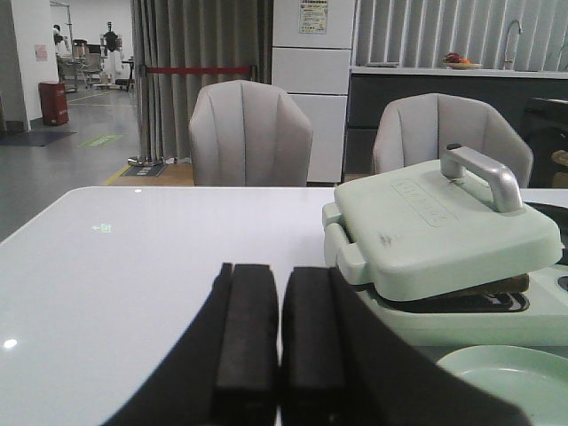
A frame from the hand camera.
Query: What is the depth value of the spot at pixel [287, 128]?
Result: 171.6 centimetres, roughly.
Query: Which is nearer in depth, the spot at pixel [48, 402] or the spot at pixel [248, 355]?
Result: The spot at pixel [248, 355] is closer.
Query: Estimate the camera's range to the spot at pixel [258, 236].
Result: Close to 67.7 centimetres.
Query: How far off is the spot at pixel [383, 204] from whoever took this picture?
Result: I'd say 49.4 centimetres.
